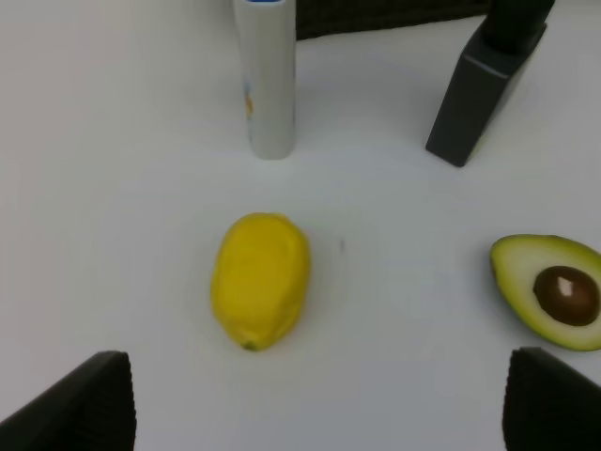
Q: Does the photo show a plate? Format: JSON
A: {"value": false}
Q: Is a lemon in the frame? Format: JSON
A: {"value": true}
